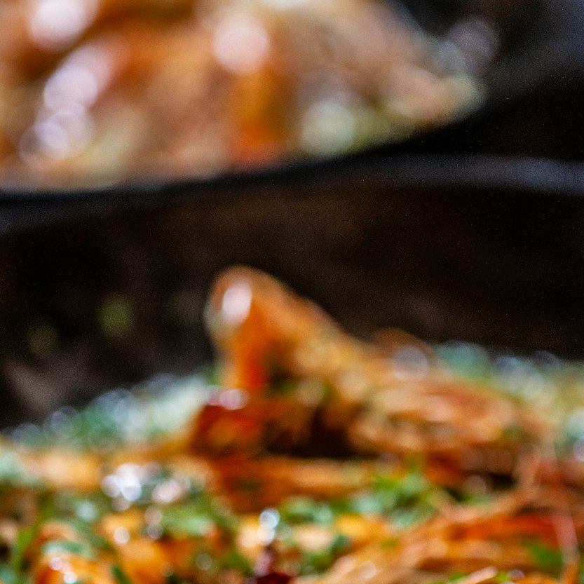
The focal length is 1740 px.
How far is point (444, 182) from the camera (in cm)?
67.1
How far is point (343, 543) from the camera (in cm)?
49.2
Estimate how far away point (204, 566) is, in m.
0.479
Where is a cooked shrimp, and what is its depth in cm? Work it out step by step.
Position in the image: (345, 381)
Edges: (209, 324), (509, 450)
Size in the image = √((509 - 209)² + (450 - 324)²) = 325 px
True size ≈ 10.8 cm
Depth = focal length × true size / size in the image = 1740 × 10.8 / 325 = 57.8 cm
